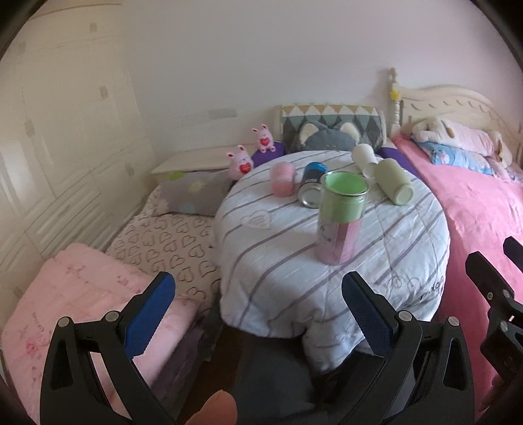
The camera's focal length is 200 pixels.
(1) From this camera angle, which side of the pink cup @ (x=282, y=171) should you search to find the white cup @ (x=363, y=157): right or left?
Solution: right
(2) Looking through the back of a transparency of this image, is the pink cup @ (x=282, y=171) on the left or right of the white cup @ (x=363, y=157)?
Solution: right
